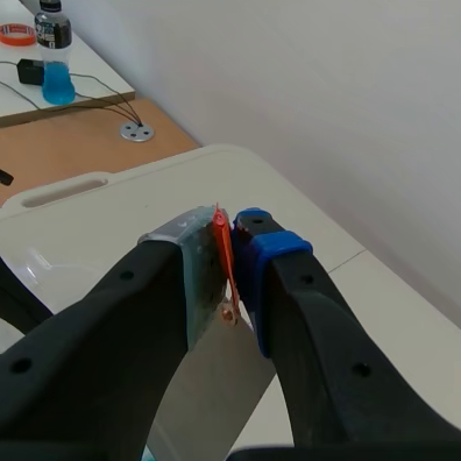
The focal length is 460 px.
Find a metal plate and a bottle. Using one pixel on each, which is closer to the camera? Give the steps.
Metal plate: pixel (136, 133), depth ≈ 102.6 cm
Bottle: pixel (51, 25), depth ≈ 90.2 cm
Comparison: 90.2 < 102.6
Closer: bottle
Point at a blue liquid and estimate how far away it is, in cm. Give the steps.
Position in the image: (59, 92)
Edges: (58, 62), (58, 104)
Size in pixels = 104 - 62 = 42 px
True size ≈ 9.2 cm
Distance from the camera = focal length × true size / size in pixels = 460 × 9.2 / 42 = 100.8 cm
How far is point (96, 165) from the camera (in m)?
0.92
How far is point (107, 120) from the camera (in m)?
1.04
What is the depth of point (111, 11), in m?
1.11
